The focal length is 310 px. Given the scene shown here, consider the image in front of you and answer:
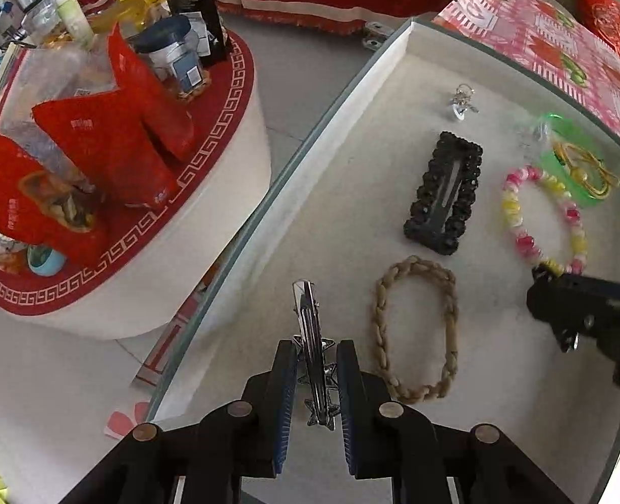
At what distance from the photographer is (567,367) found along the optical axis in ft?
0.38

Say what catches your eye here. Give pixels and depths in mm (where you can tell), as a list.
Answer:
- braided band (416, 328)
- silver clip (314, 354): 121 mm
- grey tray (349, 186): 153 mm

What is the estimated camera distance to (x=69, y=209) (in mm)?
309

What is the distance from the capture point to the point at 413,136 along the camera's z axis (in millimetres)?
165

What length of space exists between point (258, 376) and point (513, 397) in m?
0.12

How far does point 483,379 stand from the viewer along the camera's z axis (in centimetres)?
11.7

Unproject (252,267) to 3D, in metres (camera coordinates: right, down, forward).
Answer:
(-0.023, 0.006, 0.127)

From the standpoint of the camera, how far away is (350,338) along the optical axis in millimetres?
127

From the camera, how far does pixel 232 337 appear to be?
0.13m

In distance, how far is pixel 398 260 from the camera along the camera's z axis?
0.14 m

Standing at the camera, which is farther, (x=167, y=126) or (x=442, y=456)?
(x=167, y=126)

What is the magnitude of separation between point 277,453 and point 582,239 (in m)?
0.19

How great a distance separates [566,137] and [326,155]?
0.19m

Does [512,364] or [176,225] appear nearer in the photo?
[512,364]

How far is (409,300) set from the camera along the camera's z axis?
0.13 m

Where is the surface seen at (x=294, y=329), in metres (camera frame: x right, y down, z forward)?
(-0.007, 0.033, 0.129)

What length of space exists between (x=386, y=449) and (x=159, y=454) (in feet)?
0.19

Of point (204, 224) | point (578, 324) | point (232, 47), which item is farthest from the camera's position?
point (232, 47)
